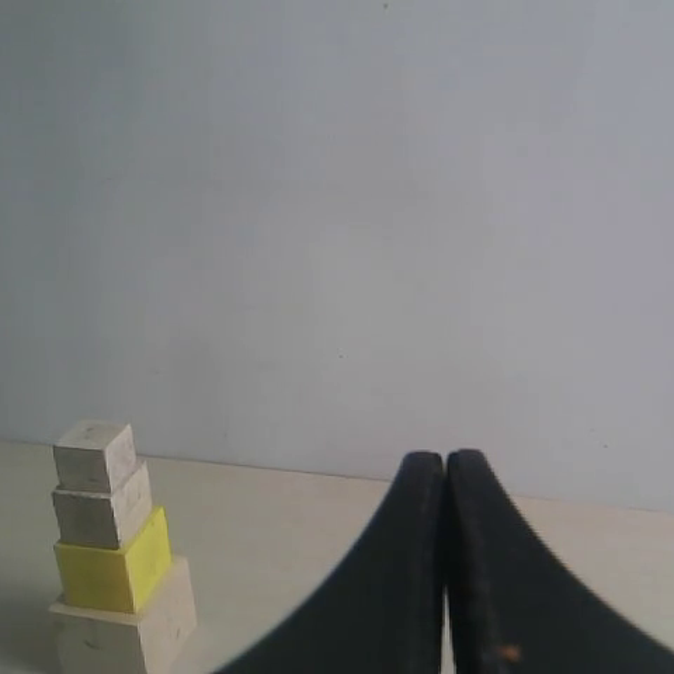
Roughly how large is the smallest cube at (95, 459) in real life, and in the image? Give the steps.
Actual size ≈ 5.3 cm
Edge pixels: (95, 421), (95, 492)
Size in pixels = 492 − 421 = 71 px
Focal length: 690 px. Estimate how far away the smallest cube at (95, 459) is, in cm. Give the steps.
Distance = focal length × actual size ÷ size in pixels = 690 × 5.3 ÷ 71 = 51.5 cm
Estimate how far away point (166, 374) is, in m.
0.836
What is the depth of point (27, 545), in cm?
75.4
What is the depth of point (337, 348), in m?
0.782
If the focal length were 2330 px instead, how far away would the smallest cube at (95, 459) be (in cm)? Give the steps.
Distance = focal length × actual size ÷ size in pixels = 2330 × 5.3 ÷ 71 = 173.9 cm
